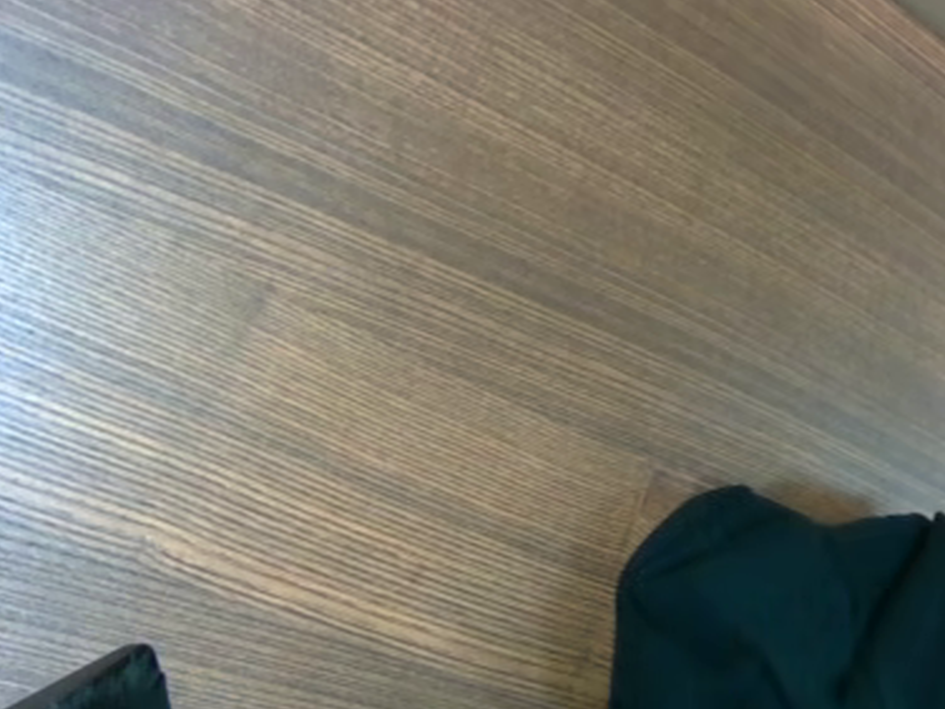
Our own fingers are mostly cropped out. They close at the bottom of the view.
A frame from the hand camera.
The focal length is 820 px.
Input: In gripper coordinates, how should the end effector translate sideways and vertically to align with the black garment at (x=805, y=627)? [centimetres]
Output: right: 8.8 and down: 13.6
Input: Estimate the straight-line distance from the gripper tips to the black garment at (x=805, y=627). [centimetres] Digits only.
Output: 23.0
